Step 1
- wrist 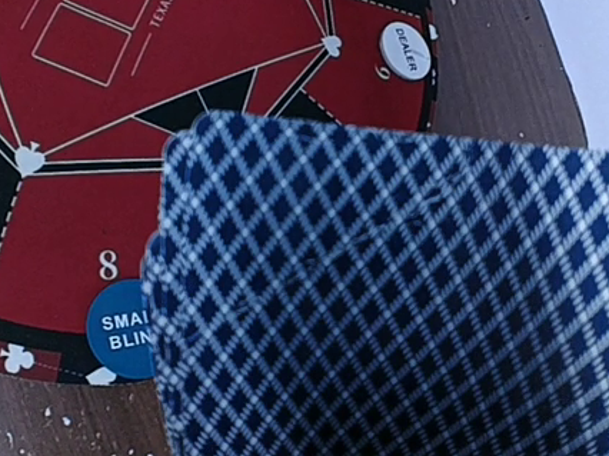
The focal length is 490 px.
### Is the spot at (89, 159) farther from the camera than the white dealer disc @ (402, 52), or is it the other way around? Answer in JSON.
{"answer": "white dealer disc @ (402, 52)"}

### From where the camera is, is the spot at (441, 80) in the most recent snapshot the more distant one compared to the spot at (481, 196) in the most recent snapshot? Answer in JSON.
{"answer": true}

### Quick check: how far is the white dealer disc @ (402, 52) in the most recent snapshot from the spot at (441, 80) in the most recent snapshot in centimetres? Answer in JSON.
{"answer_cm": 4.6}

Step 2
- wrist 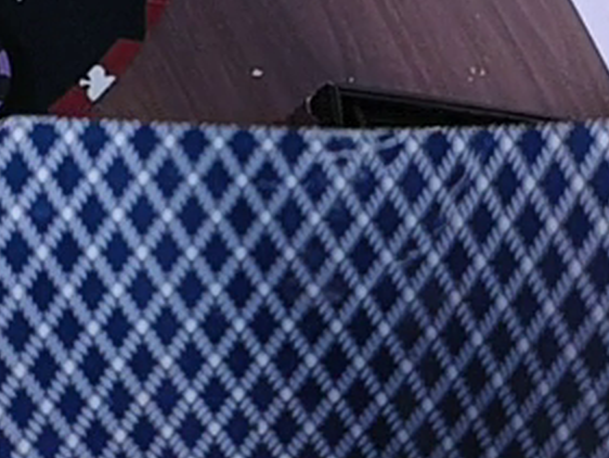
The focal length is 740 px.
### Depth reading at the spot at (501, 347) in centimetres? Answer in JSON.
{"answer_cm": 5.7}

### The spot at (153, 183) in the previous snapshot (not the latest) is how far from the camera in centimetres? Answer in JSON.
{"answer_cm": 24.0}

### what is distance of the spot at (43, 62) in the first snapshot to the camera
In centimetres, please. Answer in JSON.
{"answer_cm": 21.6}

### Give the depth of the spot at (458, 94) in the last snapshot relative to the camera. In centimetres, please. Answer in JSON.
{"answer_cm": 39.8}

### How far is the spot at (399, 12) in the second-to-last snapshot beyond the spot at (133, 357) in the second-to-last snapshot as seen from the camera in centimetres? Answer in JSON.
{"answer_cm": 12.5}

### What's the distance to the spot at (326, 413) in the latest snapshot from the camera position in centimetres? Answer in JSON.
{"answer_cm": 5.9}

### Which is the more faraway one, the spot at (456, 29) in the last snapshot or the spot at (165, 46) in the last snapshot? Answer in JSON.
{"answer": "spot at (456, 29) in the last snapshot"}

